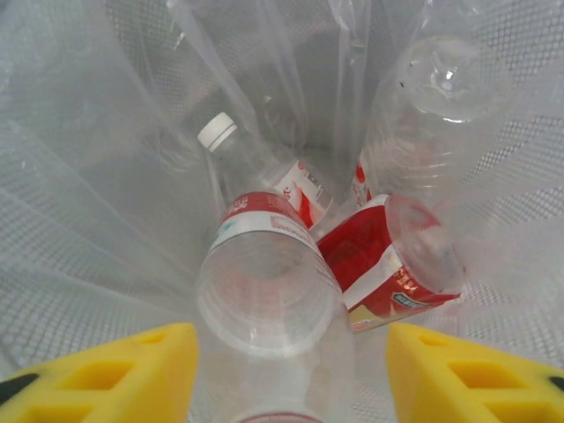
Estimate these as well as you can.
### I want to know how far point (423, 18) is from the camera. (Unit: metres) Round it. Number only.
0.19

### point (34, 174) or point (95, 43) nearer to camera
point (34, 174)

### Depth reading at point (339, 57), in metres? Round it. Number only.
0.24

### Does the gap between the lens and point (526, 124) exceed 0.4 meters?
nope

### what depth is point (207, 32) at
(Unit: metres) Round it. Number only.
0.20

### quick q: point (506, 33) under 0.4 meters from the cam?
yep

### How far is point (423, 18) located from point (34, 174), in metres? Round it. Number only.
0.21

